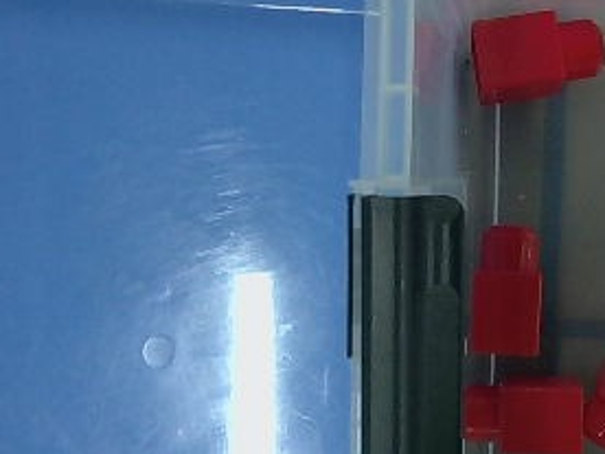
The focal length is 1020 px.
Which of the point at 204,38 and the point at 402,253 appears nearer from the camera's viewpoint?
the point at 402,253

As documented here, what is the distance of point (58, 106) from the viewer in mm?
504

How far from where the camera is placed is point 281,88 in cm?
48.6

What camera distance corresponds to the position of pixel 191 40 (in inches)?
19.39

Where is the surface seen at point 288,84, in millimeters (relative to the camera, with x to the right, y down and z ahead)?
(-6, -67, 486)

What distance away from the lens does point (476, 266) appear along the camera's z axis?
46.1 cm

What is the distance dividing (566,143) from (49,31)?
0.249 meters

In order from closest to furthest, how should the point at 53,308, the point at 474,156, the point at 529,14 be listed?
the point at 529,14 → the point at 474,156 → the point at 53,308

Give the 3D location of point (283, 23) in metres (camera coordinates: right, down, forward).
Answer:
(-0.008, -0.095, 0.485)

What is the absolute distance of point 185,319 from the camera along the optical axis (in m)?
0.496

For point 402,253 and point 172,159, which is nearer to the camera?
point 402,253

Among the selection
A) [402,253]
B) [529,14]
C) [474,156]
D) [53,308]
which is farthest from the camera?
[53,308]

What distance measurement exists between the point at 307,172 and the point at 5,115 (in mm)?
147

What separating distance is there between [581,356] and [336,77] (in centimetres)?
17.4

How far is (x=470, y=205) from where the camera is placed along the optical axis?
0.470 metres

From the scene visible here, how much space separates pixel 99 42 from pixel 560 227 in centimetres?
23.3

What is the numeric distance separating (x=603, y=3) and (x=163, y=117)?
0.687ft

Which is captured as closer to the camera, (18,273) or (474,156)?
(474,156)

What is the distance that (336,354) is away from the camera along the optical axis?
48.4 centimetres

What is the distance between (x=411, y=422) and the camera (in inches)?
12.03

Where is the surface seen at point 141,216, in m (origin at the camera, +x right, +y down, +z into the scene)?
(-0.076, -0.005, 0.499)

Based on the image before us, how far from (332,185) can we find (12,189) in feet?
0.504

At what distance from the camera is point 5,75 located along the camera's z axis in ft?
1.664
